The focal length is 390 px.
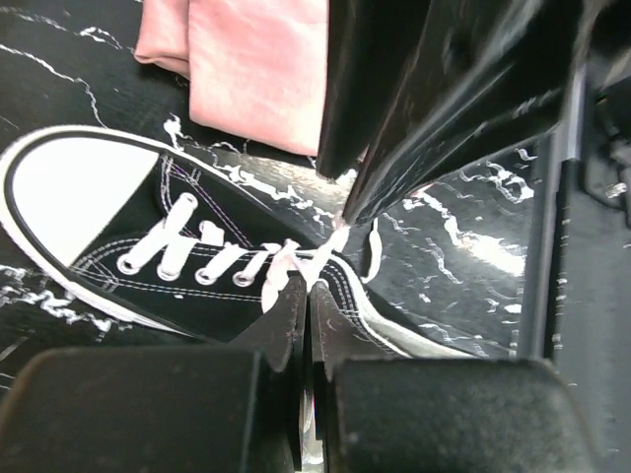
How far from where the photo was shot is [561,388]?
0.107 ft

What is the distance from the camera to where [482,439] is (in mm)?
30

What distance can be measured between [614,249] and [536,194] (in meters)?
0.102

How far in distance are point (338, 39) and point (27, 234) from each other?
15.0 centimetres

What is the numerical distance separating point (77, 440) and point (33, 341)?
0.200 m

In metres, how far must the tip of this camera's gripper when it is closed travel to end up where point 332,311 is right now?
0.044

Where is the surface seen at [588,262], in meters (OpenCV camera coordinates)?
(0.247, 0.021, 0.347)

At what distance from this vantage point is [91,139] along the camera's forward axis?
17.8 cm

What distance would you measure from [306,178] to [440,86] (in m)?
0.172

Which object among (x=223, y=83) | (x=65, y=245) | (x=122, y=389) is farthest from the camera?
(x=223, y=83)

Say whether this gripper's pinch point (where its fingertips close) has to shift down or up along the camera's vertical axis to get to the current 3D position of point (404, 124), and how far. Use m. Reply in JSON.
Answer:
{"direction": "up", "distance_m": 0.051}

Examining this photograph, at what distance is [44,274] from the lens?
19.2cm

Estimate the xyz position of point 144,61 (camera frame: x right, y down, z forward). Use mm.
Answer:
(-101, -105, 223)

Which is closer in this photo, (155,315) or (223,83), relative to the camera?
(155,315)

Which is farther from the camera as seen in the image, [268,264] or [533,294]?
[533,294]

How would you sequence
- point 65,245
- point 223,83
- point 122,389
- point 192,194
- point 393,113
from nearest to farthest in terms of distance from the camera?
point 122,389
point 393,113
point 65,245
point 192,194
point 223,83

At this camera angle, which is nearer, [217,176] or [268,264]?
[268,264]

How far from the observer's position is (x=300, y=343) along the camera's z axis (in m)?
0.084

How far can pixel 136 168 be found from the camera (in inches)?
7.18

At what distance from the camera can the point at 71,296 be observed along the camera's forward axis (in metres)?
0.195

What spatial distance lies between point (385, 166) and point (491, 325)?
228mm

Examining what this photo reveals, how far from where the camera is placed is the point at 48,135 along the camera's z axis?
0.558 feet

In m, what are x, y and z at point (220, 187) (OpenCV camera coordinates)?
(-0.052, -0.028, 0.206)

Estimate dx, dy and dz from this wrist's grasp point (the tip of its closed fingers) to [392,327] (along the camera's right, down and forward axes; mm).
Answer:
(41, 25, 47)

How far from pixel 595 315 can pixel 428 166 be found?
30.7 cm

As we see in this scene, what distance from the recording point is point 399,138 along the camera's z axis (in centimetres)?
10.8

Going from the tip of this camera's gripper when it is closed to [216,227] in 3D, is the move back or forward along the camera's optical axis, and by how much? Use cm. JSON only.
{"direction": "forward", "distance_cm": 3.9}
